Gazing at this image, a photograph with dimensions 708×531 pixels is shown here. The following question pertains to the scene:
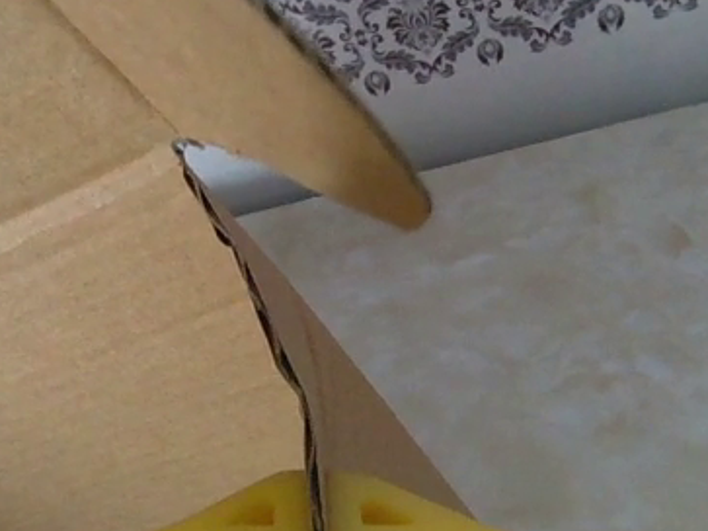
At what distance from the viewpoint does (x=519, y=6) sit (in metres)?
0.371

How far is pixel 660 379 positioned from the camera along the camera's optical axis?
288 mm

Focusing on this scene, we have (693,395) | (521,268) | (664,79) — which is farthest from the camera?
(664,79)

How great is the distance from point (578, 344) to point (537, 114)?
0.151 metres

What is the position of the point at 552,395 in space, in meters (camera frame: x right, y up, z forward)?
(0.075, -0.049, 0.299)

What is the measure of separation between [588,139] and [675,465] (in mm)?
176

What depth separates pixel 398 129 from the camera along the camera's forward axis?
0.421 meters

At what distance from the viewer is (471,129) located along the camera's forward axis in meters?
0.418

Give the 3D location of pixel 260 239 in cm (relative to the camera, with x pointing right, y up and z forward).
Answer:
(-5.1, 1.5, 41.5)

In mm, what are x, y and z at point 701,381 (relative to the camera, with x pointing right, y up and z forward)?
(124, -41, 283)

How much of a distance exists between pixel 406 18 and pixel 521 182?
99 mm

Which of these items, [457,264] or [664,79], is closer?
[457,264]

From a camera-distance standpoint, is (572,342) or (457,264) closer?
(572,342)

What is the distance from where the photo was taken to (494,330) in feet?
1.070

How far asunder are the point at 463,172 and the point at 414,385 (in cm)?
12.8

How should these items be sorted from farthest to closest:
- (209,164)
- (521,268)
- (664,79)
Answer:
(209,164) → (664,79) → (521,268)

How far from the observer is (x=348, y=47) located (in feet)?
1.272

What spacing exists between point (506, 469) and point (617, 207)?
13.5cm

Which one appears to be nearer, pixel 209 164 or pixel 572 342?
pixel 572 342

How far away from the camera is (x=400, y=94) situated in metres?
0.406

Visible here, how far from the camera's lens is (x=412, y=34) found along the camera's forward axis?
0.382m

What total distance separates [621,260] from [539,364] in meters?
0.060

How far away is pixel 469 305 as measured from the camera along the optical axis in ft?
1.115
